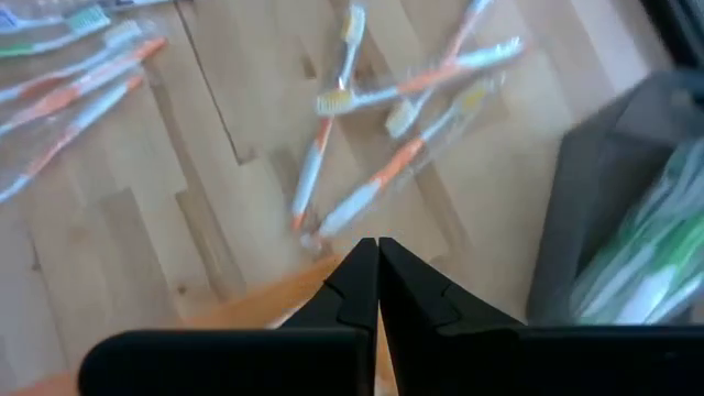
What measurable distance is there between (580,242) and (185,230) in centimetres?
29.4

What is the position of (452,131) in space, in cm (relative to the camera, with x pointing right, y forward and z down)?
(8.1, 28.6, -5.1)

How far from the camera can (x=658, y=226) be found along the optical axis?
0.22 m

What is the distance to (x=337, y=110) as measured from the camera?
26.2 cm

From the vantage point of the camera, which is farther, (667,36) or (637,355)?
(667,36)

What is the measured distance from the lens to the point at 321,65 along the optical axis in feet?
0.97

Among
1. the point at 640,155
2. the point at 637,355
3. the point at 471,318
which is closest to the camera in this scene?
the point at 637,355

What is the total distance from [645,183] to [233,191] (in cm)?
32.1

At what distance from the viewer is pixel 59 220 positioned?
285mm

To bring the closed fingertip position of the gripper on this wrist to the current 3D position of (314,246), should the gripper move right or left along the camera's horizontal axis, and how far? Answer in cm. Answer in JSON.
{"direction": "left", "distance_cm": 3.8}

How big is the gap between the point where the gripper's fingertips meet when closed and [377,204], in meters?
0.17

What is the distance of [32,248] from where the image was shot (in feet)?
0.93

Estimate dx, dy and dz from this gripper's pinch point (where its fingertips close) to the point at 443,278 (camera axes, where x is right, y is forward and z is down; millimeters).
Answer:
(10, -32, 0)

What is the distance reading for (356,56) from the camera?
0.29 meters

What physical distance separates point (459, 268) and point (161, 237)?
0.24 m

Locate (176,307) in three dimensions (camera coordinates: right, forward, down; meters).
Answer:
(-0.136, 0.278, 0.088)

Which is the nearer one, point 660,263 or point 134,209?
point 660,263

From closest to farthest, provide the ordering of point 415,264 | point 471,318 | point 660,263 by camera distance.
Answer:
point 471,318 < point 415,264 < point 660,263

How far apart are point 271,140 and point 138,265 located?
0.14 metres

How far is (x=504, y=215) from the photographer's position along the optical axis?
0.927ft

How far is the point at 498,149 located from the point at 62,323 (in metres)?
0.37

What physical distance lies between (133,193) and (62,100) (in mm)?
95

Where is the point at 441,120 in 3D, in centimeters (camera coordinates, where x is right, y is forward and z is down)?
(7.2, 28.4, -5.9)

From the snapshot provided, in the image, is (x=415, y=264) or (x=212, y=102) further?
(x=212, y=102)

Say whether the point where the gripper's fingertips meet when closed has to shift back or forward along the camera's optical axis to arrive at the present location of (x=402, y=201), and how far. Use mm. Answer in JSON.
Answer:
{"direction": "forward", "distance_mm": 175}

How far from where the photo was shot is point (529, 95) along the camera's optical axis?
29.1cm

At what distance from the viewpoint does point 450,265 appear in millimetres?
279
